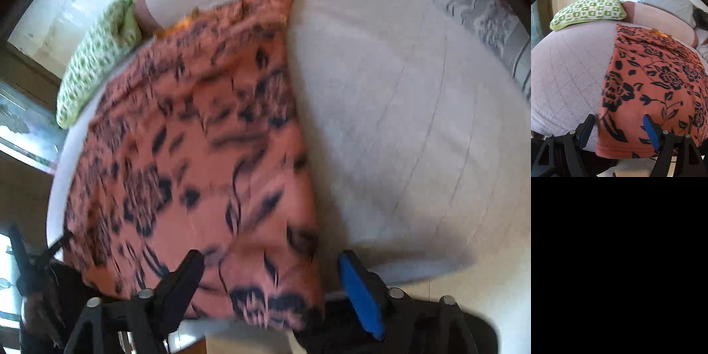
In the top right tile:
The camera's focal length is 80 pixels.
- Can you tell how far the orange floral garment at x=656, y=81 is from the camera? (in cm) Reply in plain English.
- The camera is separated from the orange floral garment at x=656, y=81 by 15.9 cm.
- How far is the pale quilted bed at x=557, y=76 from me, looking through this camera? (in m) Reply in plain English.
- Along the camera's viewing axis, the pale quilted bed at x=557, y=76 is 0.145 m out.
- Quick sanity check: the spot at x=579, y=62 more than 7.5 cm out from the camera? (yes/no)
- yes
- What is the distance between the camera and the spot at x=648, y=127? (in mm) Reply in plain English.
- The spot at x=648, y=127 lies at roughly 89 mm from the camera.
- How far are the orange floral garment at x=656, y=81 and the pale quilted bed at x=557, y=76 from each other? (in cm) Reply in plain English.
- From the orange floral garment at x=656, y=81 to the pale quilted bed at x=557, y=76 it is 21.2 cm.
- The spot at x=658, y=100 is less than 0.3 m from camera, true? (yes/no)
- yes
